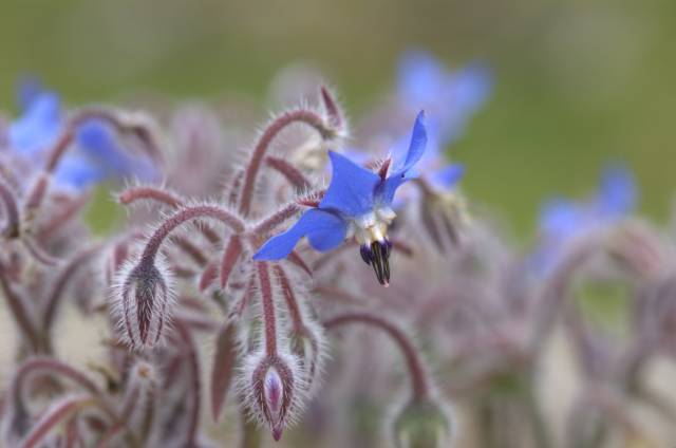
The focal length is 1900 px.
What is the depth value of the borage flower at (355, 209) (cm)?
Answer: about 23.3 cm
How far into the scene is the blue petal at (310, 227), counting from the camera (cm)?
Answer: about 22.9 cm
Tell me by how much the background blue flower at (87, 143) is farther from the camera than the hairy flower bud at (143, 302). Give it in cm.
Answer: about 8.0 cm
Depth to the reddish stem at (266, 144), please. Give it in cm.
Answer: about 24.7 cm
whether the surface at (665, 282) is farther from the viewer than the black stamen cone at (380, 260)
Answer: yes
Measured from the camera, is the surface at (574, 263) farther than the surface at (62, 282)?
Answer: yes
